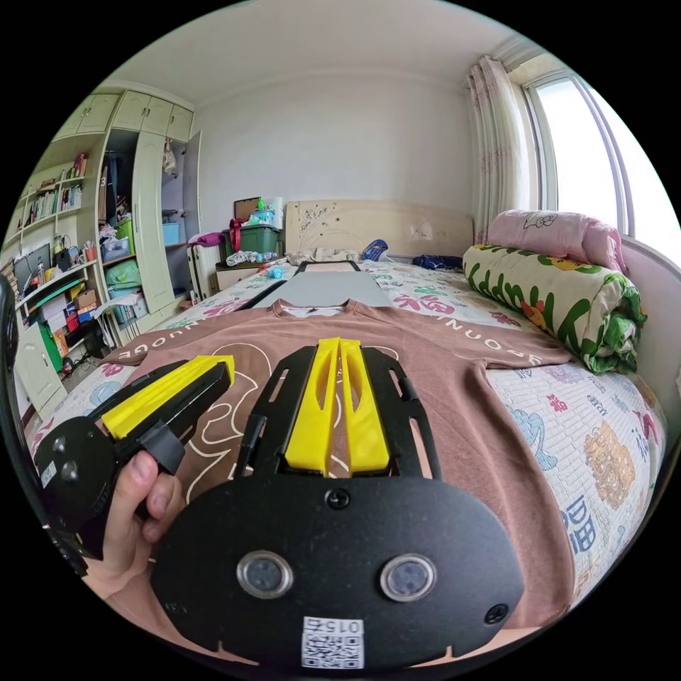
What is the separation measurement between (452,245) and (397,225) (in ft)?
2.515

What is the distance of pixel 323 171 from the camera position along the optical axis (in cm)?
195.9

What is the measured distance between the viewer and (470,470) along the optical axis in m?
0.190

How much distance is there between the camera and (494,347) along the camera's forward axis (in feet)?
1.541

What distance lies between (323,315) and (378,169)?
2.531 metres

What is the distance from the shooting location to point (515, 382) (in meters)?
0.344

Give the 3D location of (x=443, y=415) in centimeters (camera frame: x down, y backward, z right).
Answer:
(10.9, -27.5, 15.8)

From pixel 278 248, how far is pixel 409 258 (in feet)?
5.488

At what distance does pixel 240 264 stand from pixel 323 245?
1.003 metres

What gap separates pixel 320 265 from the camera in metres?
1.737

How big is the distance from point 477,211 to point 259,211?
269.3cm

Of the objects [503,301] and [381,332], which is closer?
[381,332]

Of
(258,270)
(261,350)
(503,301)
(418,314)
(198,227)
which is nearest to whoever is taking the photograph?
(261,350)

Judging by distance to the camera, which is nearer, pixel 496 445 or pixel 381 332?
pixel 496 445

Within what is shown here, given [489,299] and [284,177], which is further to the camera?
[284,177]

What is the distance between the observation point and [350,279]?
46.55 inches

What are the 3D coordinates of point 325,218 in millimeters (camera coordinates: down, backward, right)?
(-1553, -2165, -189)

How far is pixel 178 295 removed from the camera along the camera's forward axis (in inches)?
96.00

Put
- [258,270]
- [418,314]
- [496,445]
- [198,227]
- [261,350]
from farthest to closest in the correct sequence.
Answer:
[198,227] > [258,270] > [418,314] > [261,350] > [496,445]

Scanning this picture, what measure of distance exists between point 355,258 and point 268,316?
5.487ft

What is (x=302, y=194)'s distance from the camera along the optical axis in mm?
2090

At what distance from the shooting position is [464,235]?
2090 mm

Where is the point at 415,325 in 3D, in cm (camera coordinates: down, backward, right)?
(-5.8, -54.6, 21.2)
